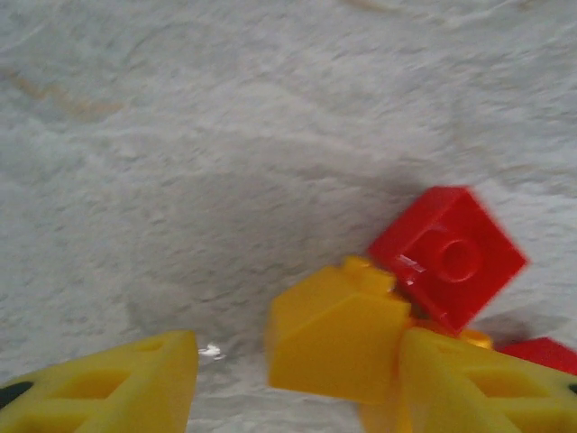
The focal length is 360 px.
hmm, the yellow brick @ (338, 335)... left of my hand or right? Answer: right
Determine the left-right offset of the red brick @ (448, 257) from the fingertips. In mm, please. Answer: right 44 millimetres
From the hand camera, give the yellow brick @ (338, 335)'s vertical offset from the gripper centerline. In mm, please. Answer: up 4 millimetres
Give me the range from the camera to the red brick @ (448, 257). In mm, please. Answer: 104 millimetres
